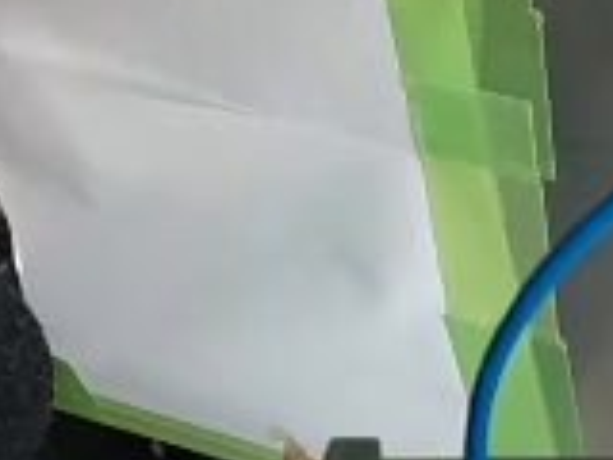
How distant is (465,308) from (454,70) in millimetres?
92

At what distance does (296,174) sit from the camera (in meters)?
0.379

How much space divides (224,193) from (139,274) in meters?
0.093

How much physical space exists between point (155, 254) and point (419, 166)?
17.0cm

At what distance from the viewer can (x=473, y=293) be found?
36.1 centimetres

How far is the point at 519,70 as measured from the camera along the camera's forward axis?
0.957 ft

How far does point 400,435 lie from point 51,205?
180mm

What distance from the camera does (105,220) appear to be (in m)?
0.488

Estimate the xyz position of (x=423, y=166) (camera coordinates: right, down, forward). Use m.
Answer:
(0.034, -0.018, 0.336)

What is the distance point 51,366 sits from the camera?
590mm

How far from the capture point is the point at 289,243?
40.8cm

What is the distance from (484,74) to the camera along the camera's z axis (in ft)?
0.982

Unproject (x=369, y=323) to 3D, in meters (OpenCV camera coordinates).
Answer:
(0.022, 0.033, 0.408)

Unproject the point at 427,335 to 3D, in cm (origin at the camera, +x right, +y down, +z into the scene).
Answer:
(4.1, 3.6, 39.1)

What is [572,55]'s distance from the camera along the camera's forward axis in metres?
0.279

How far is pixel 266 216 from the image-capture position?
16.04 inches

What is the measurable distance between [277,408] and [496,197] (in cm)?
20.1
